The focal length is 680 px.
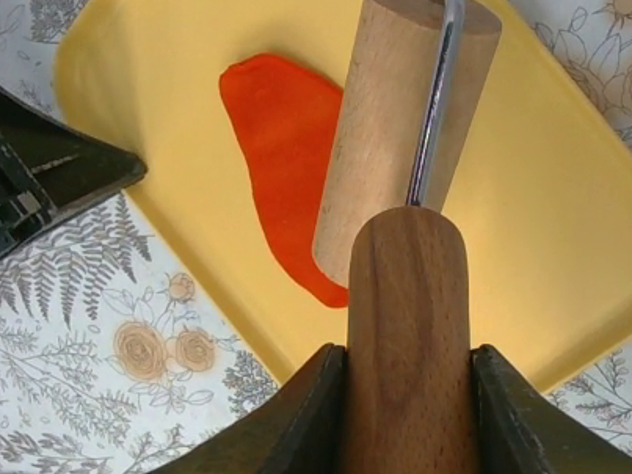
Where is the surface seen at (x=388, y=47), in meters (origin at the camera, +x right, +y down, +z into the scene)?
(0.020, -0.051, 0.185)

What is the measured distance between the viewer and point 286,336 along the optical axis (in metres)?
0.388

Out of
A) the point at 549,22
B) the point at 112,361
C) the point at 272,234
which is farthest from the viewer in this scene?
the point at 112,361

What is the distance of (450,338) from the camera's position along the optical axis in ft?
0.432

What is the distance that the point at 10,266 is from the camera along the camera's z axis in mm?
472

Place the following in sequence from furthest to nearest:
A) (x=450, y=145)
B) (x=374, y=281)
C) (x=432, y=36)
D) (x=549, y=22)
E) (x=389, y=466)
(x=549, y=22)
(x=450, y=145)
(x=432, y=36)
(x=374, y=281)
(x=389, y=466)

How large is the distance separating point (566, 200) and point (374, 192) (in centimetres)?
14.2

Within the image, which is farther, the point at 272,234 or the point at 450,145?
the point at 272,234

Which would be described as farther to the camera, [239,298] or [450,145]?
[239,298]

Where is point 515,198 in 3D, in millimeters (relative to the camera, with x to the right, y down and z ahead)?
(95, -19, 316)

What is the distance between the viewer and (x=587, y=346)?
1.022 feet

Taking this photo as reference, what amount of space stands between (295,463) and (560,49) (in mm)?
265

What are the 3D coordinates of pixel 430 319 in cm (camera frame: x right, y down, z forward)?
(2.3, 1.6, 13.4)

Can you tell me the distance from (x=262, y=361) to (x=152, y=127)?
0.474 feet

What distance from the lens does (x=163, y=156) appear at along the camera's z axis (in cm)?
39.9

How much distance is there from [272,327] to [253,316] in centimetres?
1.3

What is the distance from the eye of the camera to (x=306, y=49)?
348 millimetres

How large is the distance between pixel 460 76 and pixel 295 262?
20.0 cm

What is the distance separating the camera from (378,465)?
0.352ft

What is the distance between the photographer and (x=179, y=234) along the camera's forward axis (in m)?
0.405

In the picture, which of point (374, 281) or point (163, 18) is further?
point (163, 18)

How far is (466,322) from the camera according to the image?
142 mm

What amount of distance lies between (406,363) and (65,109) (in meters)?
0.347
